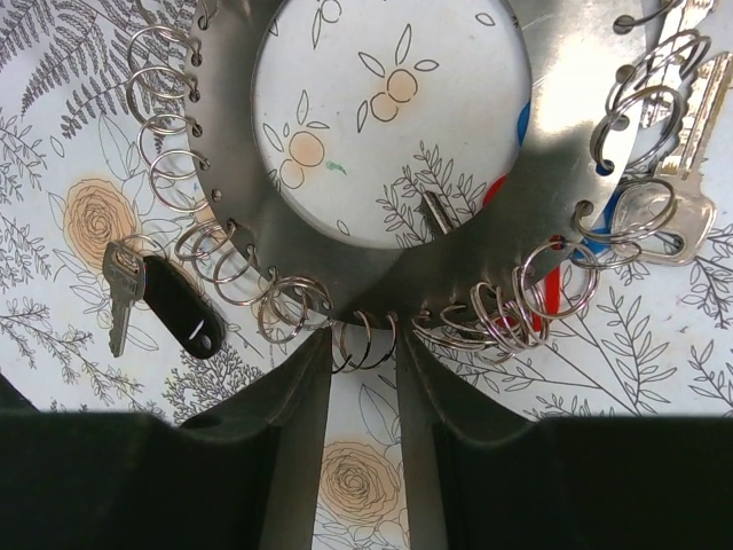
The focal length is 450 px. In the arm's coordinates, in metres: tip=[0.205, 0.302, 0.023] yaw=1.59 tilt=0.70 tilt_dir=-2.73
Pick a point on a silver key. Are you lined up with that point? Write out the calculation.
Silver key: pixel (123, 266)
Spot straight below the gripper: (367, 333)
Error right in the picture: about -0.105 m
Error up in the picture: about 0.016 m
Picture right, in the arm's axes = (cos(yaw), sin(yaw)) = (cos(1.59), sin(1.59)) = (-0.019, 1.000)
Picture up, in the arm's axes = (-sin(yaw), cos(yaw)) = (-1.000, -0.019)
Move = error right * picture right + error up * picture up = -0.105 * (-0.019, 1.000) + 0.016 * (-1.000, -0.019) = (-0.014, -0.105) m
Goal = tip + move = (0.205, 0.302) + (-0.014, -0.105) = (0.191, 0.197) m
Length of the move = sqrt((-0.014)^2 + (-0.105)^2) = 0.106 m
Lined up (within 0.02 m)? 0.106 >= 0.02, so no
